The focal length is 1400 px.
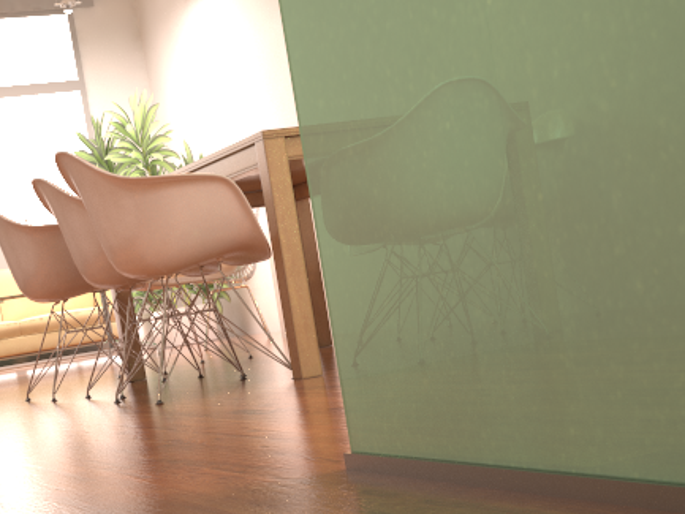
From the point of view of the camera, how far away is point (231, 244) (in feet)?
15.2

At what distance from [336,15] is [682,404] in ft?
2.72

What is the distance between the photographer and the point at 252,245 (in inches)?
183

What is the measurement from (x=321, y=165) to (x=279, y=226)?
2458 millimetres

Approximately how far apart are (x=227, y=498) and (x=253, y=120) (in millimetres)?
7185

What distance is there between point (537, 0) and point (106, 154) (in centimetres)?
1105

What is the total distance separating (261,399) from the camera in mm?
3924

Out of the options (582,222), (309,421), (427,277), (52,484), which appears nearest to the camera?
(582,222)

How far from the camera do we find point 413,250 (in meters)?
1.86

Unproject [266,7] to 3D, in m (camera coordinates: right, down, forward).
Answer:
(-0.46, -1.50, 8.66)

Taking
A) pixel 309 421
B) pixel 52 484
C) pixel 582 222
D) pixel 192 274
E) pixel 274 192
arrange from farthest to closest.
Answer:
pixel 192 274 > pixel 274 192 > pixel 309 421 > pixel 52 484 > pixel 582 222

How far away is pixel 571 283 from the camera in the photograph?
1541 mm

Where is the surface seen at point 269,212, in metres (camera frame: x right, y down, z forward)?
(-0.24, -0.14, 4.57)

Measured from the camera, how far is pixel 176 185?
4490mm

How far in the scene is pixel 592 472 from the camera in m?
1.55

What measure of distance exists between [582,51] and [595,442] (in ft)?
1.38

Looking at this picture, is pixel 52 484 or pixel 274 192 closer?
pixel 52 484

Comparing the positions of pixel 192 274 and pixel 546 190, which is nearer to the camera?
pixel 546 190

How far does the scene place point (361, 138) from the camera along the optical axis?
1.95m

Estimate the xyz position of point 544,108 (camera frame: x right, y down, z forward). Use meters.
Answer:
(0.22, -0.16, 1.55)

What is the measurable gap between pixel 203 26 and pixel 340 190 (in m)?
9.83

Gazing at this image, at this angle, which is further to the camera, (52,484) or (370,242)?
(52,484)

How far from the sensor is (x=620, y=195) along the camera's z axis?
1444 millimetres
